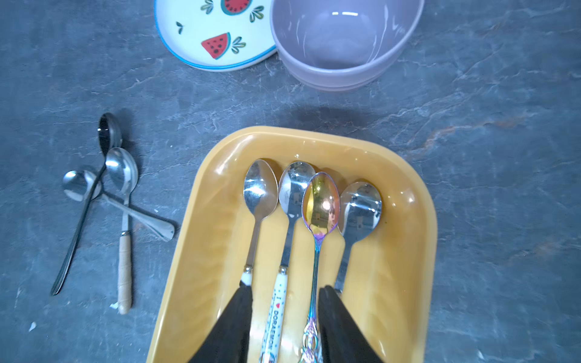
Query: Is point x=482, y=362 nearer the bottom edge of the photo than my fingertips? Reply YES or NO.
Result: YES.
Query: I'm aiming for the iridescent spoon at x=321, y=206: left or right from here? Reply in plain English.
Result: The iridescent spoon at x=321, y=206 is positioned to the gripper's right.
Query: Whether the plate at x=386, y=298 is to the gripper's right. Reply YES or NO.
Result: YES.
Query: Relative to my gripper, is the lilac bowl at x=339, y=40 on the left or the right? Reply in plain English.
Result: Measured against the claw, the lilac bowl at x=339, y=40 lies right.
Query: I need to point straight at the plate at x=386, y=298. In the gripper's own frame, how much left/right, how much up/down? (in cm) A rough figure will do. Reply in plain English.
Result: The sideways and vertical offset from the gripper's axis to the plate at x=386, y=298 is 8 cm to the right and 6 cm down.
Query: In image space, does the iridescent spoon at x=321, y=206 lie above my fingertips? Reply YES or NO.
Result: YES.
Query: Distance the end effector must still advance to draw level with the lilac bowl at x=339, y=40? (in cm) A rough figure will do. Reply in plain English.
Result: Measured along the approach axis, the fingertips are short of the lilac bowl at x=339, y=40 by 18 cm.
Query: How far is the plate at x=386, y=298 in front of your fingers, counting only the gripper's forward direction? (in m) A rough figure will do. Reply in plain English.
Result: Ignoring sideways offset, the plate at x=386, y=298 is ahead of the fingertips along the gripper's axis by 0.04 m.
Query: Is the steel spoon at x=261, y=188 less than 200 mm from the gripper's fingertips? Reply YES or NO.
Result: YES.
